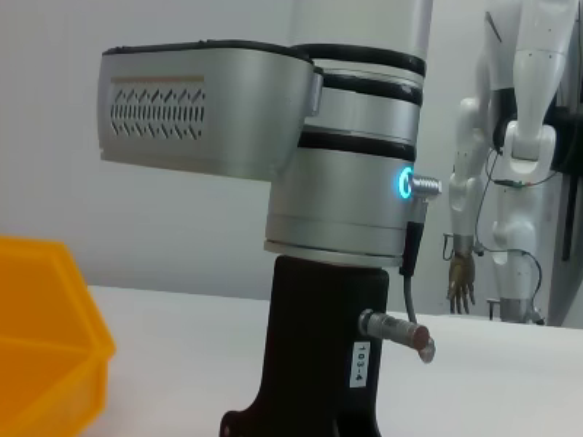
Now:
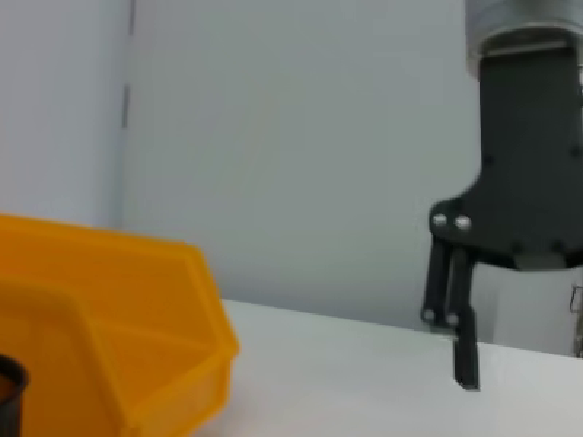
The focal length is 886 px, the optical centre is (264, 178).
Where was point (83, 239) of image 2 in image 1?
out of view
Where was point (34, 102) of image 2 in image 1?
out of view
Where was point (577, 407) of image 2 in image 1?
[457, 370]
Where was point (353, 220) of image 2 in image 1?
[230, 195]
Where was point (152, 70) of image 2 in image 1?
[7, 47]
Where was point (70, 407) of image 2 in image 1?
out of view
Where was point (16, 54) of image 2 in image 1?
out of view
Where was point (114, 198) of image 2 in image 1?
out of view
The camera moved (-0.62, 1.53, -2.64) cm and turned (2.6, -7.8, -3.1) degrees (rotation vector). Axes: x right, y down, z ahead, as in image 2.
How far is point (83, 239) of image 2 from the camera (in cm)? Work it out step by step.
In image 1: out of view, so can't triangulate
Estimated depth ≈ 58.4 cm
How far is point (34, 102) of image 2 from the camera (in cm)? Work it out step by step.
In image 1: out of view, so can't triangulate
Estimated depth ≈ 76.8 cm
